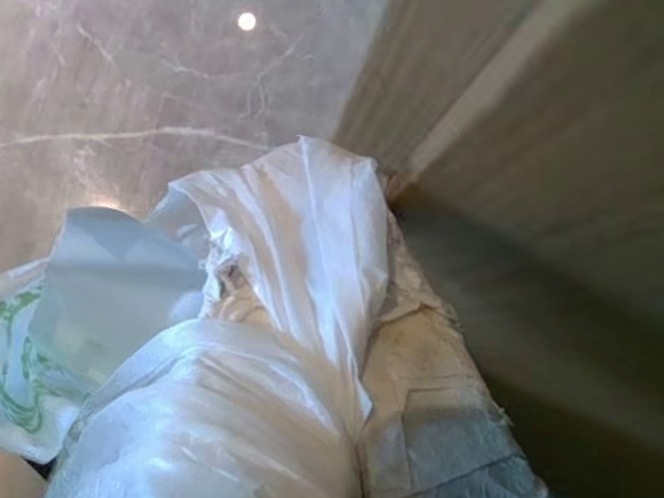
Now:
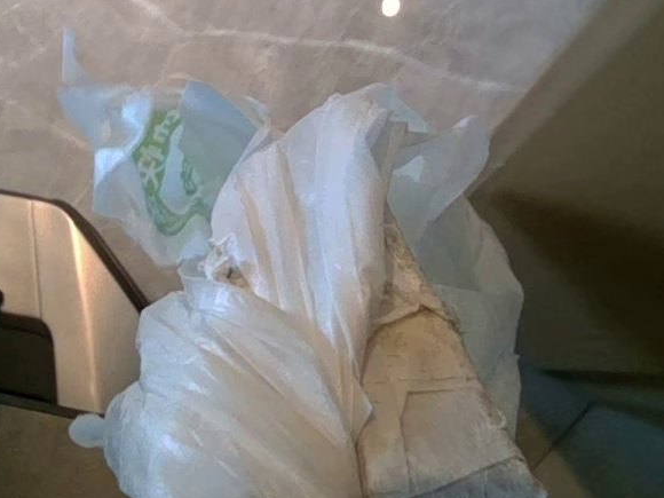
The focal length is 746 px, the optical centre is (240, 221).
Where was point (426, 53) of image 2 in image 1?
[243, 128]
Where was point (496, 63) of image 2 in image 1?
[314, 128]
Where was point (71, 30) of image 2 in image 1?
out of view
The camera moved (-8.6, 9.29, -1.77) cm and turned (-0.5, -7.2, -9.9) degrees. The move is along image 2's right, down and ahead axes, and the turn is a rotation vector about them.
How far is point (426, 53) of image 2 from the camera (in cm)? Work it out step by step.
Same point in image 1: (243, 128)
Lens distortion: small
Without the rotation = (243, 128) rotated by (0.5, 7.2, 9.9) degrees = (354, 131)
Disparity in y = 131 - 53 = 78 px
Pixels from centre = 131 - 221 = -90 px
Depth = (focal length * move down - pixels from centre * move ahead) / disparity = (746 * 9.29 - (-90) * (-1.77)) / 78 = (6930.34 - 159.3) / 78 = 6771.04 / 78 = 86.8 cm
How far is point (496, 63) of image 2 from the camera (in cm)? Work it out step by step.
Same point in image 1: (314, 128)
Lens distortion: small
Without the rotation = (314, 128) rotated by (0.5, 7.2, 9.9) degrees = (426, 142)
Disparity in y = 142 - 63 = 79 px
Pixels from centre = 142 - 221 = -79 px
Depth = (focal length * move down - pixels from centre * move ahead) / disparity = (746 * 9.29 - (-79) * (-1.77)) / 79 = (6930.34 - 139.83) / 79 = 6790.51 / 79 = 86.0 cm
